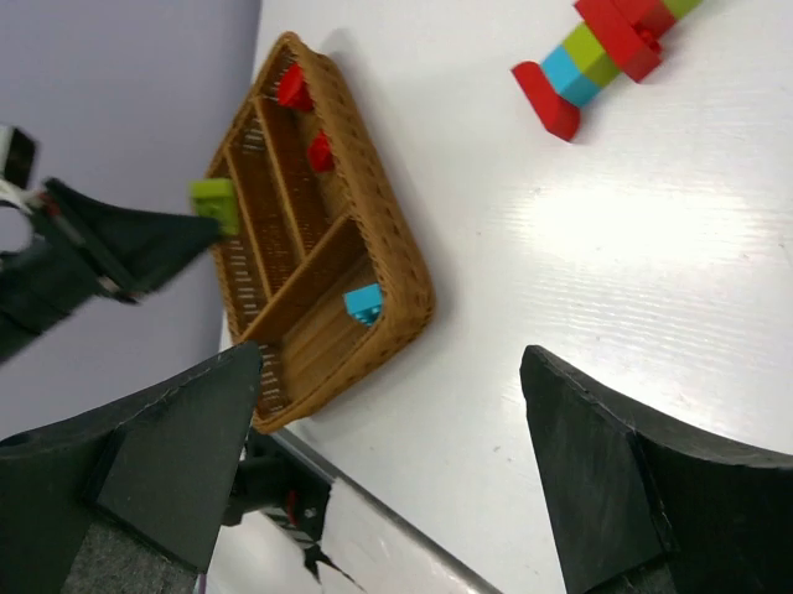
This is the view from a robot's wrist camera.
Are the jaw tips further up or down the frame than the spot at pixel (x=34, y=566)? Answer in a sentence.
The jaw tips are further up in the frame.
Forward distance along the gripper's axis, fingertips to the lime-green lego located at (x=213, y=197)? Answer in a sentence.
The gripper's remaining advance to be level with the lime-green lego located at (x=213, y=197) is 233 mm.
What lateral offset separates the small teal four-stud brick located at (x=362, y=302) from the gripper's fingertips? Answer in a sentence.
The off-center distance of the small teal four-stud brick located at (x=362, y=302) from the gripper centerline is 33 mm left.
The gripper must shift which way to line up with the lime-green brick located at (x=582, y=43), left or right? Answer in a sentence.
Aligning the TCP with the lime-green brick located at (x=582, y=43) requires a shift to the right.
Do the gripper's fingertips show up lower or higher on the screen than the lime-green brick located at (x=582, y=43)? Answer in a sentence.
The gripper's fingertips are lower in the camera image.
